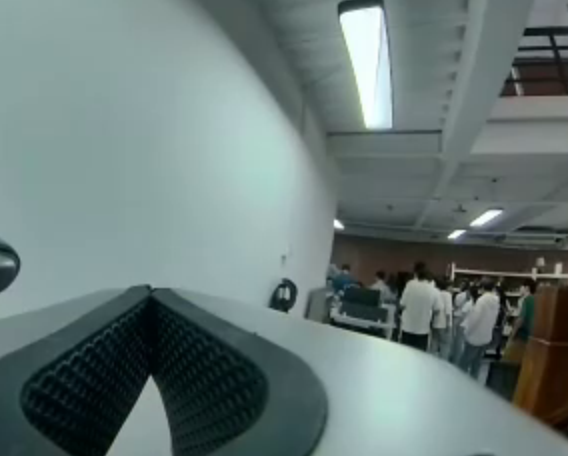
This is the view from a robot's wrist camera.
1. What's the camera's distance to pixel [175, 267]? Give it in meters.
around 1.1 m
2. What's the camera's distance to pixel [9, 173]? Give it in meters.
around 0.4 m
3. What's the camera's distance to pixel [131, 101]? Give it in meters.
around 0.7 m
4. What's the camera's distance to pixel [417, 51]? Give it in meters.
around 1.8 m
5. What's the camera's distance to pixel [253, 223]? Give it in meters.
around 1.7 m
